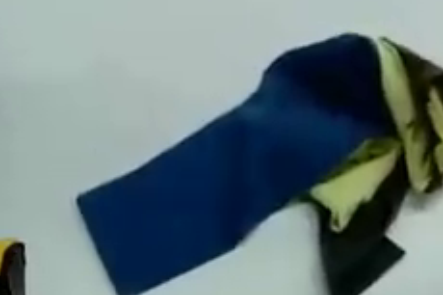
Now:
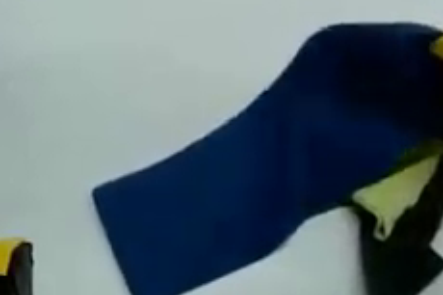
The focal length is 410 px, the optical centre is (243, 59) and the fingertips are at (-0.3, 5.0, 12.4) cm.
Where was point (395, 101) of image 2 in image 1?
[350, 102]
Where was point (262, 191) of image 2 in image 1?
[231, 191]
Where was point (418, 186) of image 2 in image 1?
[375, 180]
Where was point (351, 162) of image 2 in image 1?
[308, 161]
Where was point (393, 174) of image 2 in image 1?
[349, 171]
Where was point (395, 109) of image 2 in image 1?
[354, 111]
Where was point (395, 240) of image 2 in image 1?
[350, 231]
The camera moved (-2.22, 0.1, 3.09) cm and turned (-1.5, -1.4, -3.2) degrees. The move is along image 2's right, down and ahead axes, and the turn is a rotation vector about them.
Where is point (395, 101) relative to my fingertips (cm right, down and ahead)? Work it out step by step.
Same point in image 1: (350, 102)
Lens distortion: too large to triangulate
Depth by eye ≈ 31.0 cm
Right of the camera ≈ 12.1 cm
Down from the camera ≈ 3.3 cm
From the fingertips = (right, down, depth) - fingertips = (12.1, 3.3, 31.0) - (-0.3, 5.0, 12.4) = (12.4, -1.7, 18.6) cm
Is that point where the fingertips would close? no
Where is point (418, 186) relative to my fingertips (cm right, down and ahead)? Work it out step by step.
Same point in image 1: (375, 180)
Lens distortion: too large to triangulate
Depth by eye ≈ 27.4 cm
Right of the camera ≈ 13.0 cm
Down from the camera ≈ 9.4 cm
From the fingertips = (right, down, depth) - fingertips = (13.0, 9.4, 27.4) - (-0.3, 5.0, 12.4) = (13.3, 4.4, 15.0) cm
Is that point where the fingertips would close? no
